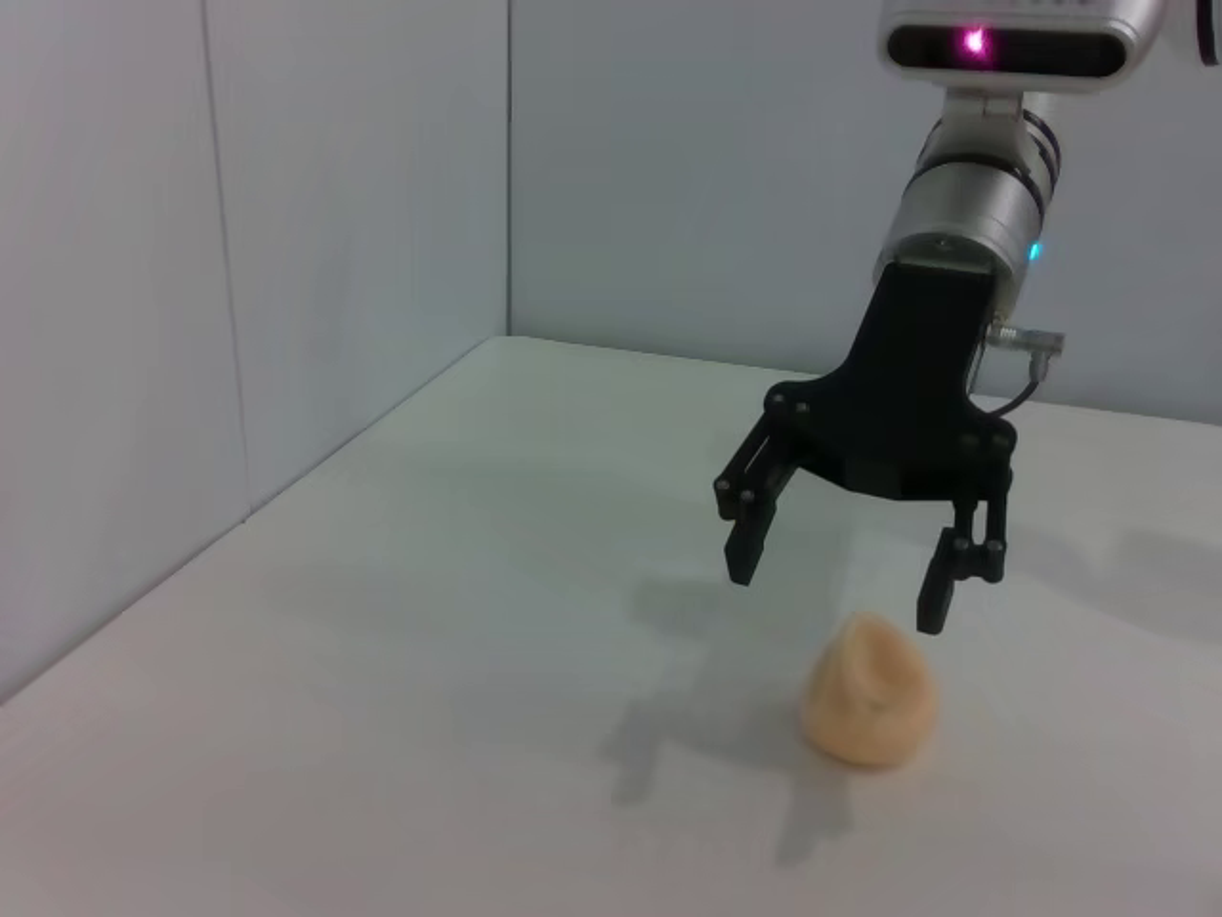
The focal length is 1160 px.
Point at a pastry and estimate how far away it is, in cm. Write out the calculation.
Pixel: (869, 696)
Endpoints: (816, 667), (934, 726)
Size in pixels = sqrt((934 - 816)^2 + (726 - 667)^2) = 132 px
Actual size ≈ 5.4 cm
Depth = focal length * actual size / size in pixels = 1160 * 5.4 / 132 = 47.5 cm
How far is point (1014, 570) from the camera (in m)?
0.652
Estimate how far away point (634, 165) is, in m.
0.903
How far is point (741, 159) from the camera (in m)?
0.881
